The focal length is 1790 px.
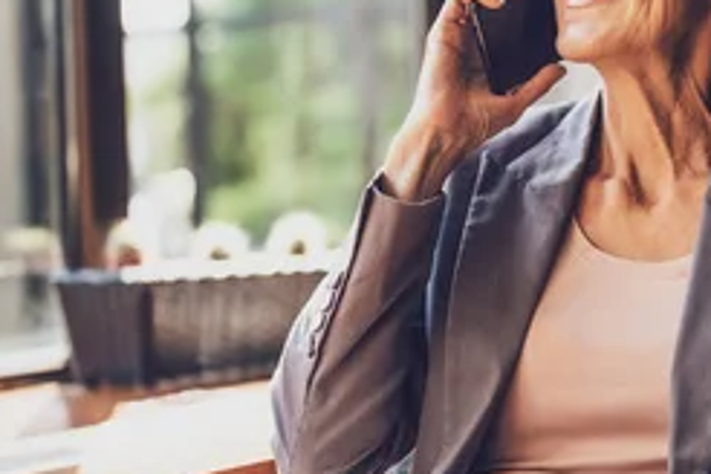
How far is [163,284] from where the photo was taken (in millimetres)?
2534

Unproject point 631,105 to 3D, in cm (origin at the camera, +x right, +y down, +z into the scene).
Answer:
(28, -13, 179)

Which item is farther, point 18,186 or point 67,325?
point 18,186

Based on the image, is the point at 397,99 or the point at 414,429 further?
the point at 397,99

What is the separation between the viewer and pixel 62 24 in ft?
8.92

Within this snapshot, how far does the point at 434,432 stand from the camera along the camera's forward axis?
1715mm

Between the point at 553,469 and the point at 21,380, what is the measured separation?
1177 mm

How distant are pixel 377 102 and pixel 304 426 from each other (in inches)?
108

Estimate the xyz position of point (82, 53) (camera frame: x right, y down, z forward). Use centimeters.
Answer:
(-41, -27, 271)

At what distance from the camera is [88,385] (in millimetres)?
2617

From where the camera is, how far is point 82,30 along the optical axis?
2.70 meters

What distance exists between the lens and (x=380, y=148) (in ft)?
14.8

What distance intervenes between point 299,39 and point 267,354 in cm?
271

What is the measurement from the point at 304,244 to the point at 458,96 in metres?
1.21

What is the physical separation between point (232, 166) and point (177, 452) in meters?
2.43

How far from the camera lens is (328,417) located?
1.71 metres

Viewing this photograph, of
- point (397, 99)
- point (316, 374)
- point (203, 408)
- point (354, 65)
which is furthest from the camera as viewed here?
point (354, 65)

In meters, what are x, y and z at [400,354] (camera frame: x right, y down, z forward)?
(0.04, 0.11, 1.74)

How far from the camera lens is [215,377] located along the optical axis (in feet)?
8.61

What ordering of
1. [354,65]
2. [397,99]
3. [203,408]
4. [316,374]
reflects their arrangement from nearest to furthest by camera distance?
1. [316,374]
2. [203,408]
3. [397,99]
4. [354,65]

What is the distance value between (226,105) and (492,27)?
116 inches

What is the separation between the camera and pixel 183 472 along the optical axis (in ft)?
6.52

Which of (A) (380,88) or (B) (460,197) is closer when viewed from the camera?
(B) (460,197)
